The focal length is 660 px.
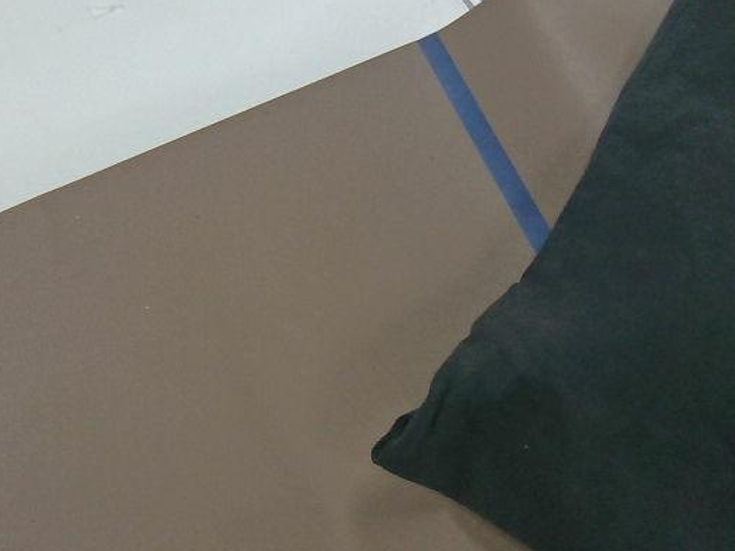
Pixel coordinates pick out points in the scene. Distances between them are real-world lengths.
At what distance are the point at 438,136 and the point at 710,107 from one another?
11.8 cm

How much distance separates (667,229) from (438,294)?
9.6 centimetres

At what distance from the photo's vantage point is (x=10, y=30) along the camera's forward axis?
46.9 cm

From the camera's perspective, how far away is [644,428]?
0.238 metres

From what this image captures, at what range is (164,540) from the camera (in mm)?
252

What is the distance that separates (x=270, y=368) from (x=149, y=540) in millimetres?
78

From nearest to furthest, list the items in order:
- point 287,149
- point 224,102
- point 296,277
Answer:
point 296,277 → point 287,149 → point 224,102

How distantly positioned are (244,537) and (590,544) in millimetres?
126

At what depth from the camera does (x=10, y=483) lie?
26.5cm

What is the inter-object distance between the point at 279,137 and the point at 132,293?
0.310ft

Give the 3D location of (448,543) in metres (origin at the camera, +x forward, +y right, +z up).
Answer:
(0.242, 0.030, -0.098)

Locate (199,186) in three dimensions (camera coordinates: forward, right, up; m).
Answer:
(0.300, -0.076, 0.040)

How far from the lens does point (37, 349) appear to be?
282 millimetres

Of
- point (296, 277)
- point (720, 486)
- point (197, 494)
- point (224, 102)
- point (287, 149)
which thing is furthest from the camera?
point (224, 102)

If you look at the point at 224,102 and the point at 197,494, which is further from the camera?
the point at 224,102

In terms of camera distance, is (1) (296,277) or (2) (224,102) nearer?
(1) (296,277)

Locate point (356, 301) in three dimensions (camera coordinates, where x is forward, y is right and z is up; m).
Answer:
(0.276, -0.005, -0.011)

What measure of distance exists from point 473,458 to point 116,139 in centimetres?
31.4

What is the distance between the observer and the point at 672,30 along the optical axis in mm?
303

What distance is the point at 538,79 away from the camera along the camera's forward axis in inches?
11.90

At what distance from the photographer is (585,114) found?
295mm

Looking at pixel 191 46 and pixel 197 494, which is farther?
pixel 191 46

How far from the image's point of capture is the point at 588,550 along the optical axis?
0.228 metres
